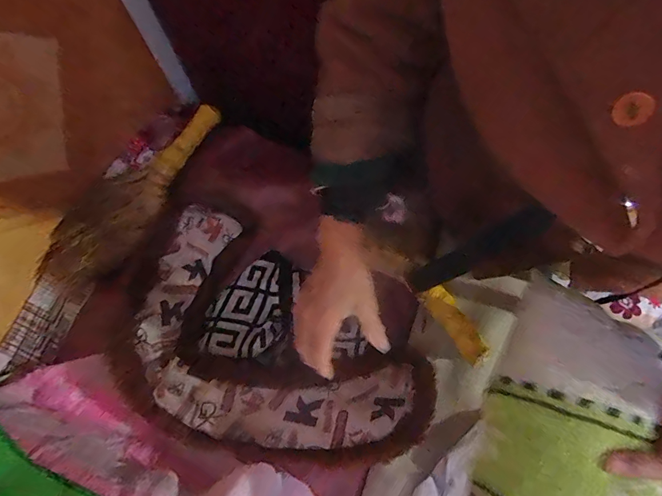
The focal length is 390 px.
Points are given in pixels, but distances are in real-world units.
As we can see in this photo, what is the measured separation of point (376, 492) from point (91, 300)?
0.47m

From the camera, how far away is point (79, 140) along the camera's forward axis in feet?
1.97

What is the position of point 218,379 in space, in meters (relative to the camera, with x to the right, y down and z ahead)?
(-0.141, 0.167, 0.498)

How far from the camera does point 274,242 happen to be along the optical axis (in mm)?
590

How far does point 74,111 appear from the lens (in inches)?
22.90

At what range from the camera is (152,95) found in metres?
0.69

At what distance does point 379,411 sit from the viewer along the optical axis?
450 mm

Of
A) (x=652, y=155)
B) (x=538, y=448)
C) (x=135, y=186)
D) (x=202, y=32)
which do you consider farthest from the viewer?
(x=202, y=32)

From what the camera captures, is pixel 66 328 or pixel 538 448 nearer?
pixel 538 448

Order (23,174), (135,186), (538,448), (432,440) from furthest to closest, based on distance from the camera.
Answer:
(135,186)
(23,174)
(432,440)
(538,448)

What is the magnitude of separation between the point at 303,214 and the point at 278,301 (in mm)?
146

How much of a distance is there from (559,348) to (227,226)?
458 mm

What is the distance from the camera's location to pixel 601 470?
11.29 inches

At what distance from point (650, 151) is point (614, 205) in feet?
0.12

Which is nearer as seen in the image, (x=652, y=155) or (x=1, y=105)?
(x=652, y=155)

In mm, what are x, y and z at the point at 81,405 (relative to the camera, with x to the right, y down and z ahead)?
(-331, 211, 538)

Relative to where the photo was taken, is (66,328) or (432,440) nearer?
(432,440)

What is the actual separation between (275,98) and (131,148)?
13.07 inches

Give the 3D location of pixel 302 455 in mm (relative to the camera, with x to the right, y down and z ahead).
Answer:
(-33, 246, 453)

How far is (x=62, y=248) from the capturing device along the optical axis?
0.59m

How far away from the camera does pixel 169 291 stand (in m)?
0.56

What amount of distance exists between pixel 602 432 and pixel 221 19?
0.83 meters

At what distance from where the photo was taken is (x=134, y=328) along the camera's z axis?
529 millimetres
